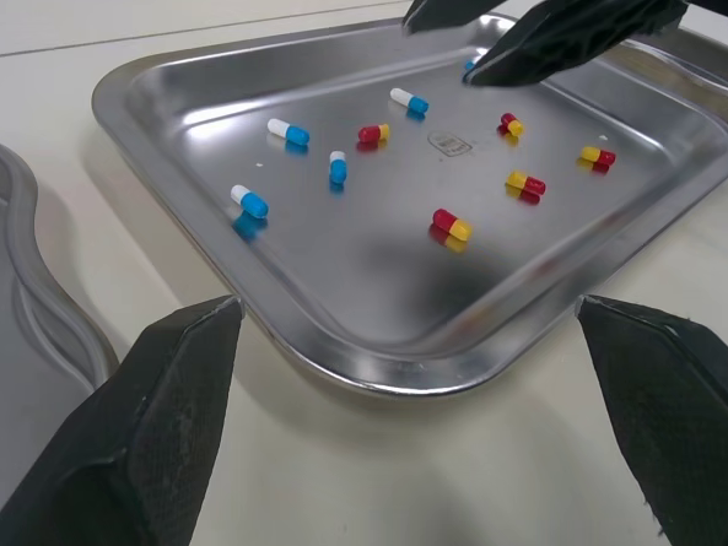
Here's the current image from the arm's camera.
I'd like to know the distance between the spot at pixel (442, 232) and the spot at pixel (324, 393). Measure in mm. A rough figure will do.
93 millimetres.
dist the spot at pixel (112, 196) to the spot at pixel (237, 301), in mm? A rough figure will do.
122 millimetres.
Could you work out the distance between the spot at pixel (419, 538) and the spot at pixel (70, 345), in mm? A rough figure will do.
108 millimetres.
